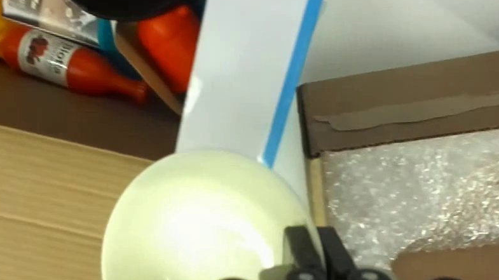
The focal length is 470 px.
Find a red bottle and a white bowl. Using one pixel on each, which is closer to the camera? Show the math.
Red bottle: pixel (40, 54), depth ≈ 31.8 cm
White bowl: pixel (207, 209), depth ≈ 18.4 cm
Depths: 18.4 < 31.8
Closer to the camera: white bowl
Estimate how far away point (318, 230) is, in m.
0.16
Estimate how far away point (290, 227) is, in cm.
16.5
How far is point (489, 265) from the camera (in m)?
0.35
